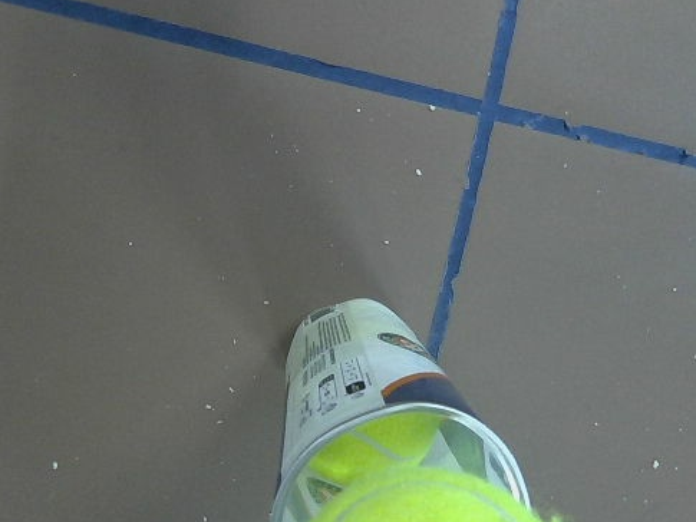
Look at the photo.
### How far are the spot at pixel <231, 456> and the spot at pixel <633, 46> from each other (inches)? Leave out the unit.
13.4

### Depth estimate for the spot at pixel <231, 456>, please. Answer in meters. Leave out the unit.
0.400

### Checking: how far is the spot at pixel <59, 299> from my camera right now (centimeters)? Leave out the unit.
38.2

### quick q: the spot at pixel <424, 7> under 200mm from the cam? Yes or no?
no

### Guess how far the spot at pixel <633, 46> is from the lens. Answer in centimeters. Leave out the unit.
38.8

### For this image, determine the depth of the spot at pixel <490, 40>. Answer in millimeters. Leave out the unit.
382

